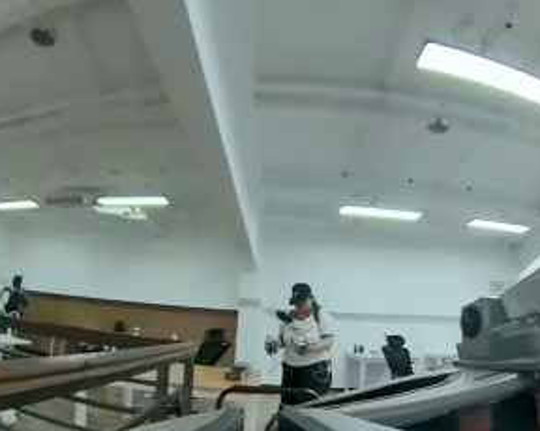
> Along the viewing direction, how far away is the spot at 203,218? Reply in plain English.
Depth: 556 centimetres.
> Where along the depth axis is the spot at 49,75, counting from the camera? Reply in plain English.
Close to 276 centimetres.
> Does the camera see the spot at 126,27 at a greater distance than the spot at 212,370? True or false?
true
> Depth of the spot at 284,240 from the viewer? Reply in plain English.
The spot at 284,240 sits about 542 centimetres away.
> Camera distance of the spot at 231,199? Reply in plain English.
243 centimetres.
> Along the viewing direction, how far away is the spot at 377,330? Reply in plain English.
About 480 centimetres.
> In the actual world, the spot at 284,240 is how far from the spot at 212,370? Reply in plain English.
I get 356 centimetres.
